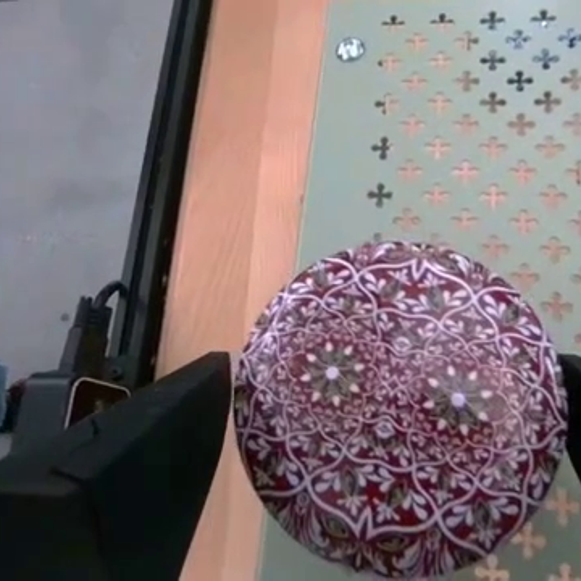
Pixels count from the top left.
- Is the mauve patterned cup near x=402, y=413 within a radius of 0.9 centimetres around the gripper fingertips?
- no
